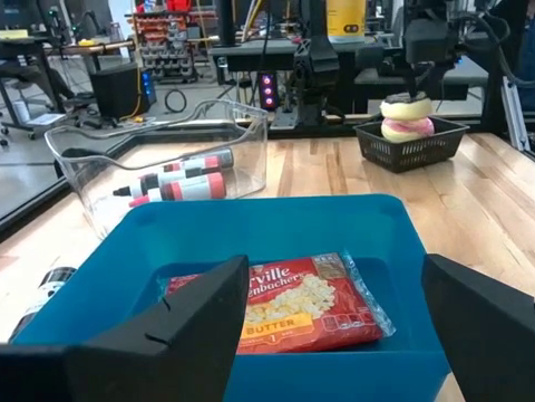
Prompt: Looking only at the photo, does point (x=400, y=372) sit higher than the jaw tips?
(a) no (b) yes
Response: (a)

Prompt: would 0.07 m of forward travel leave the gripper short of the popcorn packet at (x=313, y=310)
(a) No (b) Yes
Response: (b)

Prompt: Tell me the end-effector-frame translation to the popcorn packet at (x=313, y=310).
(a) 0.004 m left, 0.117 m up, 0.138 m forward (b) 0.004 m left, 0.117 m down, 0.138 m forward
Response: (b)

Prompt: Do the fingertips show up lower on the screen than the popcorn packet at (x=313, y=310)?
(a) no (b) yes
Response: (a)

